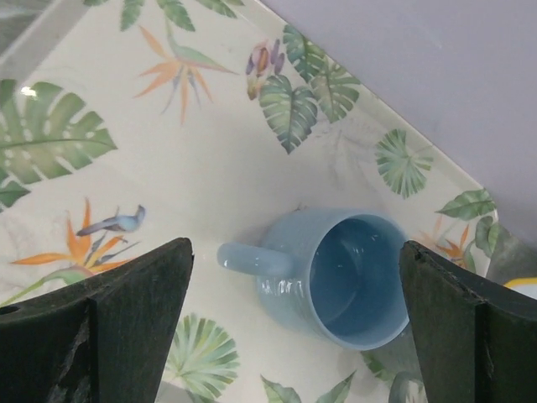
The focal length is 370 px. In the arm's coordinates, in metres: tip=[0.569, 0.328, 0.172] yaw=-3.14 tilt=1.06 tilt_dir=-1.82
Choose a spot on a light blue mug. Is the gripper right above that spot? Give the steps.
Light blue mug: at (324, 264)
Going straight down, the gripper lands at: (230, 247)
Offset right in the image: about 0.085 m
Offset up in the image: about -0.013 m
Image right, in the arm's axes = (cos(yaw), sin(yaw)) = (cos(-3.14), sin(-3.14)) = (-1.000, -0.002)
Image up, in the arm's axes = (-sin(yaw), cos(yaw)) = (0.002, -1.000)
Move = offset right * image right + offset up * image up = 0.085 * (-1.000, -0.002) + (-0.013) * (0.002, -1.000) = (-0.085, 0.013) m
Goal = tip + move = (0.569, 0.328) + (-0.085, 0.013) = (0.484, 0.341) m
Distance to move = sqrt((-0.085)^2 + 0.013^2) = 0.086 m
Lined up (within 0.02 m)? 0.086 >= 0.02, so no
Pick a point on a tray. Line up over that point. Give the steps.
Tray: at (163, 122)
Going straight down, the gripper lands at: (230, 247)
Offset right in the image: about -0.052 m
Offset up in the image: about 0.094 m
Image right, in the arm's axes = (cos(yaw), sin(yaw)) = (cos(-3.14), sin(-3.14)) = (-1.000, -0.002)
Image up, in the arm's axes = (-sin(yaw), cos(yaw)) = (0.002, -1.000)
Move = offset right * image right + offset up * image up = -0.052 * (-1.000, -0.002) + 0.094 * (0.002, -1.000) = (0.052, -0.094) m
Goal = tip + move = (0.569, 0.328) + (0.052, -0.094) = (0.621, 0.234) m
Distance to move = sqrt(0.052^2 + (-0.094)^2) = 0.107 m
Lined up to begin with (within 0.02 m)? 0.107 >= 0.02, so no
